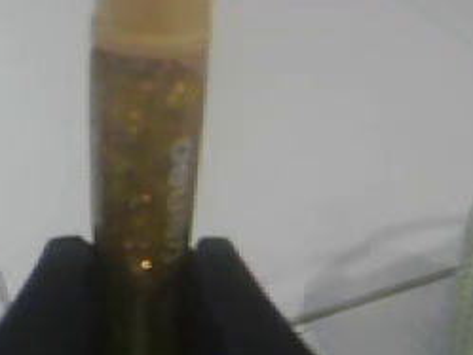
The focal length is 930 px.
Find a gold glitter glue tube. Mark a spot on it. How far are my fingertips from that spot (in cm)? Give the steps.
Where the fingertips would meet: at (140, 303), depth: about 12.0 cm
Gold glitter glue tube: at (154, 126), depth: about 10.6 cm
Ahead = object depth - fingertip depth = 10.6 - 12.0 = -1.4 cm
Right of the fingertips: about 0.1 cm
Down from the fingertips: about -2.4 cm
Total distance = sqrt(ahead^2 + right^2 + down^2) = sqrt((-1.4)^2 + 0.1^2 + (-2.4)^2) = 2.8 cm
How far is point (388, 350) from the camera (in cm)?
37.5
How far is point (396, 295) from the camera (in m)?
0.403
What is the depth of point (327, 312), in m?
0.392
